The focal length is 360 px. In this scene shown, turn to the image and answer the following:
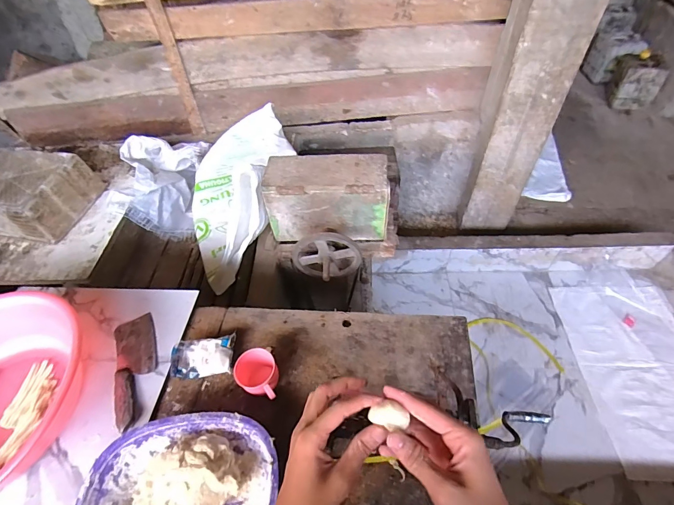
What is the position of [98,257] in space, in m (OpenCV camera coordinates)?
(-0.834, 0.016, 1.250)

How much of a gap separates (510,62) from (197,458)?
1.565m

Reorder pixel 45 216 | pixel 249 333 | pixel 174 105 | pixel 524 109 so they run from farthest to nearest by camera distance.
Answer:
pixel 174 105 > pixel 524 109 > pixel 45 216 > pixel 249 333

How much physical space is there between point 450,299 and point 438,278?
0.123 meters

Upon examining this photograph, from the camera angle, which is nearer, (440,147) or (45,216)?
(45,216)

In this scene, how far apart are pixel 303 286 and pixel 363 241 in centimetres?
26.8

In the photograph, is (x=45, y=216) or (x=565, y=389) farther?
(x=565, y=389)

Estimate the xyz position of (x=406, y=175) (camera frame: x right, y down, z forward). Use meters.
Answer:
(0.372, -0.414, 1.913)

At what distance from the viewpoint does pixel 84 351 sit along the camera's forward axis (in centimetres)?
76.1

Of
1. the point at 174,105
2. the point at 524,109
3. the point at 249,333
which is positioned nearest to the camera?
the point at 249,333

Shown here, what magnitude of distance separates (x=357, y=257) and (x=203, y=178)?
784 mm

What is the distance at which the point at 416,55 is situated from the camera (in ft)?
5.020

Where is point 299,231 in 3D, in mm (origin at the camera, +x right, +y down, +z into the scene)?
(-117, -67, 1110)

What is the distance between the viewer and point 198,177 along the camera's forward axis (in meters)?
1.446

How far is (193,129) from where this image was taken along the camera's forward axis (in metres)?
1.689

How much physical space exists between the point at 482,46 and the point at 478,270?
39.61 inches

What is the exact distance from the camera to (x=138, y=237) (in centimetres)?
147.8

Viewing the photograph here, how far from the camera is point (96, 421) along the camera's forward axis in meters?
0.671

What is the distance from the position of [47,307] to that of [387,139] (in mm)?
1445

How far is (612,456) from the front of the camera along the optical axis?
4.289 ft

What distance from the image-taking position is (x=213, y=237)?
130.6 cm

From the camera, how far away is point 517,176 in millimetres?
1679

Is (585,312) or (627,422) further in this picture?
(585,312)
